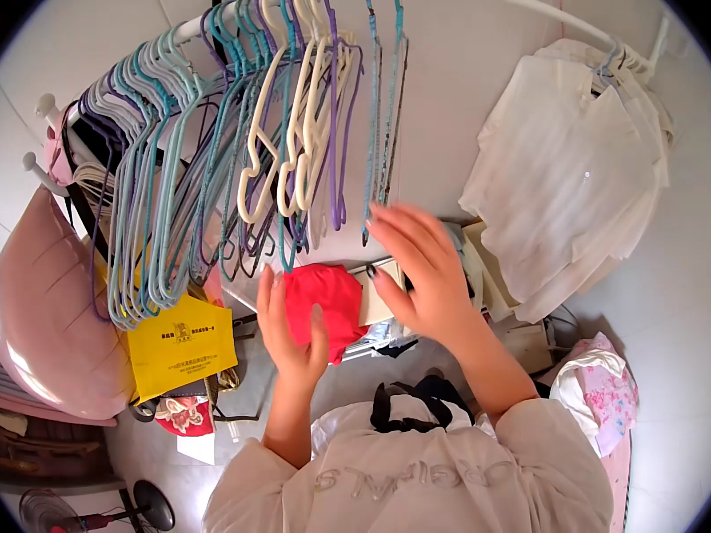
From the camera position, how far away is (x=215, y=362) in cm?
39.1

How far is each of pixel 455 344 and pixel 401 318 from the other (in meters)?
0.077

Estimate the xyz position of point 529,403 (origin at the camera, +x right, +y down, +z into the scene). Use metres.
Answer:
(0.211, 0.163, 0.248)

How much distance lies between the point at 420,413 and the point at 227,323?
1.251ft

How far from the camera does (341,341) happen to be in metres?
0.966

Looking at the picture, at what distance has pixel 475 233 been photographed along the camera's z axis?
109.2 centimetres

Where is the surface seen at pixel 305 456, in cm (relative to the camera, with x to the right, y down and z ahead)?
(-7.0, 26.2, 30.7)

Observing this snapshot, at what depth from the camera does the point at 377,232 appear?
20.1 centimetres

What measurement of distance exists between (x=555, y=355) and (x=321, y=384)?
1183 mm

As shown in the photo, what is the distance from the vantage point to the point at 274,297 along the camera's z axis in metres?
0.231

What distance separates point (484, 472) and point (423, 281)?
7.52 inches

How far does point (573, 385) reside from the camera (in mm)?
577

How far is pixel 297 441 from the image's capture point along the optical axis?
0.294 metres

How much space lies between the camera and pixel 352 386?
128.1cm

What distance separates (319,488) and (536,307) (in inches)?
31.42

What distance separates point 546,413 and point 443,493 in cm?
16.3

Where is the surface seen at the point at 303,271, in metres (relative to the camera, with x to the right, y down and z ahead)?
(-0.201, 0.020, 1.044)

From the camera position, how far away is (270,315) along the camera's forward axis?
23.6 cm
